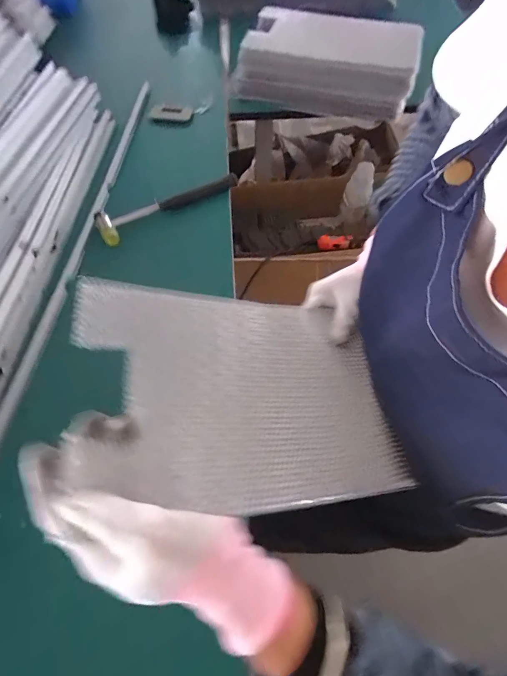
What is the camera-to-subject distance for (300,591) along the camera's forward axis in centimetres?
21.7

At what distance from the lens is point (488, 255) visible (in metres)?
0.204

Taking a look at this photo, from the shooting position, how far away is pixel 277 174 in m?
1.076

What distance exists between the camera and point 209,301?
1.108 feet

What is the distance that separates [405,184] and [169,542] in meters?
0.415

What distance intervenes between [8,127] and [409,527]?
807 mm

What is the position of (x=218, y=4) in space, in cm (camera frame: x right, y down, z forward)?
(-9.1, -86.9, 86.9)

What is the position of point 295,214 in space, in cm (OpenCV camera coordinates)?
(12.8, -37.8, 101.6)

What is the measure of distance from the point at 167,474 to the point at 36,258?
411 mm

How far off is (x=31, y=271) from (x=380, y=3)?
1.059 meters

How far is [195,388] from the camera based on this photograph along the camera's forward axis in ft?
0.960

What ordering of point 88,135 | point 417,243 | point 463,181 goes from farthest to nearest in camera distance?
point 88,135 > point 417,243 > point 463,181

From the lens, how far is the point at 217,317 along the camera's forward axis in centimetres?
34.0

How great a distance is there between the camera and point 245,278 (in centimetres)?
77.5

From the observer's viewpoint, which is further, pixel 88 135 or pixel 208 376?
pixel 88 135

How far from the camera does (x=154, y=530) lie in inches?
7.10

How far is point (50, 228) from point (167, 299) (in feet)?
1.079

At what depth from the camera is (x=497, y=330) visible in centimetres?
20.4

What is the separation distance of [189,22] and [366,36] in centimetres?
49.5

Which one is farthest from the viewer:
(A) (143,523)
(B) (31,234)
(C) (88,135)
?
(C) (88,135)

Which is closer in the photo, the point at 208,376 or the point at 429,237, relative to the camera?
the point at 429,237

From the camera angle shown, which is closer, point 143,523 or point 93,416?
point 143,523

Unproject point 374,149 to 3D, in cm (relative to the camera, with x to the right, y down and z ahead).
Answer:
(42.6, -66.3, 117.2)
